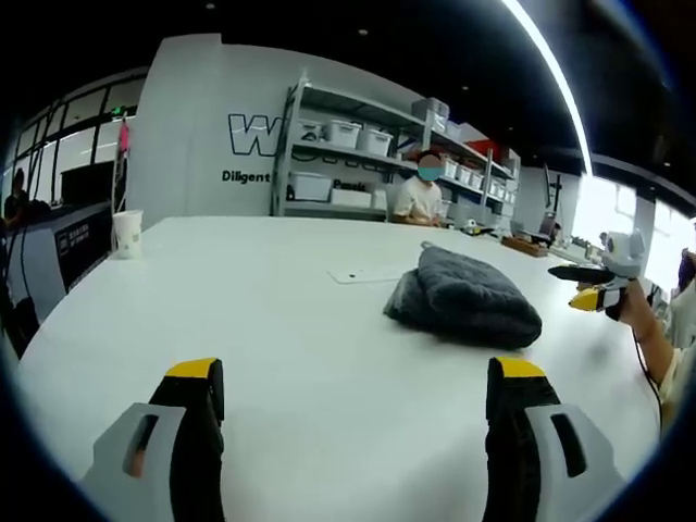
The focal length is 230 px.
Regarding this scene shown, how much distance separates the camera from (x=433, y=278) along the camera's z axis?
0.241m

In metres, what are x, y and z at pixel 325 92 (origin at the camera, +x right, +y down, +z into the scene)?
(-0.249, -1.558, 1.724)

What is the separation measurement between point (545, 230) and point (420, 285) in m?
2.256

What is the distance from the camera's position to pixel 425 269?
272mm

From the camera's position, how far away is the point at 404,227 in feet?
3.423

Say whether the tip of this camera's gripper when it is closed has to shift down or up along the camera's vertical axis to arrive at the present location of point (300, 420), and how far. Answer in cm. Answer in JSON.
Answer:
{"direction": "down", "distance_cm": 5.6}

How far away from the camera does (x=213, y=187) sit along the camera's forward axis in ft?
6.619

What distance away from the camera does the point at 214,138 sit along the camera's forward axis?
183.1 centimetres

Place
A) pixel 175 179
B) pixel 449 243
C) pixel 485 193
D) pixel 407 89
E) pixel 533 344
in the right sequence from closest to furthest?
pixel 533 344 → pixel 449 243 → pixel 175 179 → pixel 407 89 → pixel 485 193

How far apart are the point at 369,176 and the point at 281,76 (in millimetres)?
1721

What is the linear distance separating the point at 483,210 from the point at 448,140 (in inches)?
47.17

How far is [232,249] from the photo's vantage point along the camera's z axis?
0.430 m

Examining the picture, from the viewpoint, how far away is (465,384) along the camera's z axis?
0.551 feet

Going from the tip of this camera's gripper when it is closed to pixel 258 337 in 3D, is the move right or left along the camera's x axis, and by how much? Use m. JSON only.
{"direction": "left", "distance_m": 0.087}

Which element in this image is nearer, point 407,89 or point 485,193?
point 407,89

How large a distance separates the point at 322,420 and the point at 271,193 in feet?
8.305

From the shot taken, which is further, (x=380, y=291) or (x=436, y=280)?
(x=380, y=291)

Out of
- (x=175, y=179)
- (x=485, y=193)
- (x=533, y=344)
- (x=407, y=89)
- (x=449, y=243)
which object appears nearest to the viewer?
(x=533, y=344)

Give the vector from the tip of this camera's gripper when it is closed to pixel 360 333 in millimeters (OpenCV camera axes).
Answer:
(11, 26, 111)

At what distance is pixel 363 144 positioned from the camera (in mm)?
2089

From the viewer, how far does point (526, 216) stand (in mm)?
4764

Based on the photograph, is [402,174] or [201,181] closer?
[201,181]

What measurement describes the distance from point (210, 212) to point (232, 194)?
31.0cm

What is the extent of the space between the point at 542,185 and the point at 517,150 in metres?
1.268

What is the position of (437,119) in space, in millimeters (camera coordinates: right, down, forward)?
(1085, -1797, 2388)

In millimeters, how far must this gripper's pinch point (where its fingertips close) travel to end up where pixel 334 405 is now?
57

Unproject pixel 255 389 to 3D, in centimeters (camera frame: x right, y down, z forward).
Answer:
(-7.2, 9.6, 14.0)
